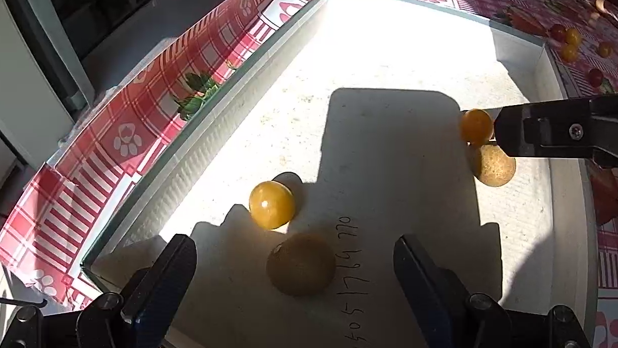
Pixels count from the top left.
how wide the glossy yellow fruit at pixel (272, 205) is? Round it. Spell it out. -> two centimetres
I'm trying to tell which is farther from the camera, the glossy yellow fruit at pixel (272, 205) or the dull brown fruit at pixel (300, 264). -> the glossy yellow fruit
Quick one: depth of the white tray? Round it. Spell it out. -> seventeen centimetres
